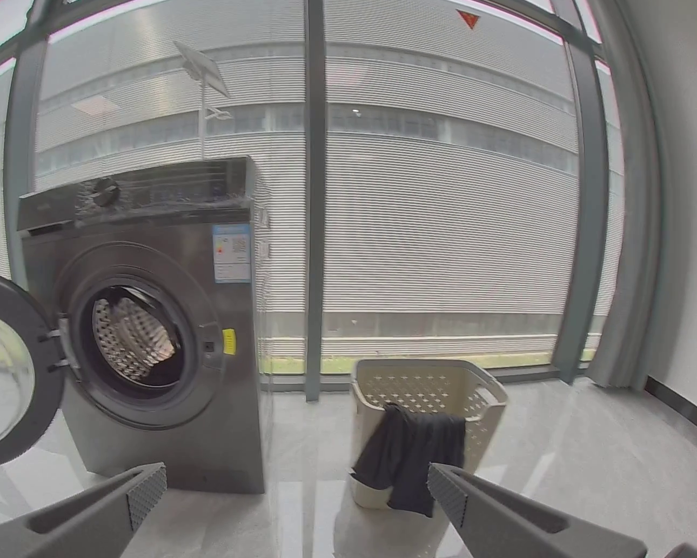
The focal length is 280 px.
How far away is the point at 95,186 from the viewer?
1.364 feet

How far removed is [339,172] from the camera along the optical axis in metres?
1.123

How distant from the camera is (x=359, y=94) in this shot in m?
1.077

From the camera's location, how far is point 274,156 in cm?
108.1

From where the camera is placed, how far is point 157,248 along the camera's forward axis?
464 mm

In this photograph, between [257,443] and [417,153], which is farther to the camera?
[417,153]

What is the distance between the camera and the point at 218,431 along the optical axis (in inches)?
21.37

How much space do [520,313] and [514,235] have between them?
414 millimetres

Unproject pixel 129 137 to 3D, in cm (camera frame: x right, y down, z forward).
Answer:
(-91.2, -67.4, 95.4)

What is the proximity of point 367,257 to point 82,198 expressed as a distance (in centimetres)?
100.4

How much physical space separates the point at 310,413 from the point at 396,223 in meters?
0.860

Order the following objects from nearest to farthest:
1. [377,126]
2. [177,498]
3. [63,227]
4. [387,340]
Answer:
1. [63,227]
2. [177,498]
3. [377,126]
4. [387,340]

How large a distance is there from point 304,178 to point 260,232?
0.619 meters

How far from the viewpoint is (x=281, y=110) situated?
1065 mm

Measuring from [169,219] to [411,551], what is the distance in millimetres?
916

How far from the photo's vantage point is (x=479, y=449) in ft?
1.979

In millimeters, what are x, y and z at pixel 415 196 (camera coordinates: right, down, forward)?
(286, -349, 1200)

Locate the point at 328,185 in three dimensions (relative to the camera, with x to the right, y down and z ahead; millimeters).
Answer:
(-71, -375, 1123)

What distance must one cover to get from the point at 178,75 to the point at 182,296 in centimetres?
112.5

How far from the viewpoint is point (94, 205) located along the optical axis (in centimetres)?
41.6

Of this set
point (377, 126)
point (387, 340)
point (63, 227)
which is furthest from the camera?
point (387, 340)

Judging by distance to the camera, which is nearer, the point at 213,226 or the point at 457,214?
the point at 213,226

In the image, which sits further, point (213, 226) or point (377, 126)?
point (377, 126)
